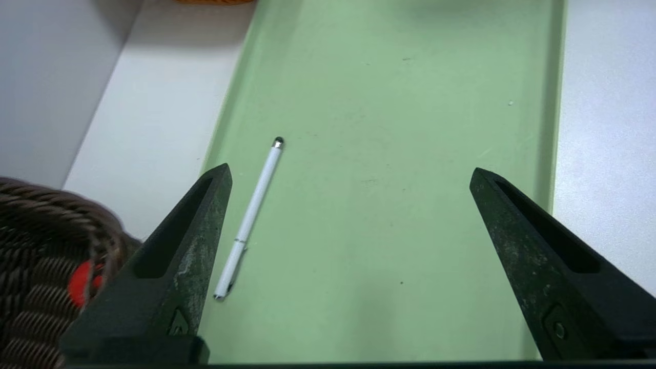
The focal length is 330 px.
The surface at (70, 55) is 2 inches above the table.
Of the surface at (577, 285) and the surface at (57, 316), the surface at (57, 316) is lower.
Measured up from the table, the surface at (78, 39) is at 2 inches.
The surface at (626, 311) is 7 inches above the table.
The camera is 10 inches above the table.
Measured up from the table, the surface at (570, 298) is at 6 inches.
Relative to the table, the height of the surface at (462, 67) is 0 inches.
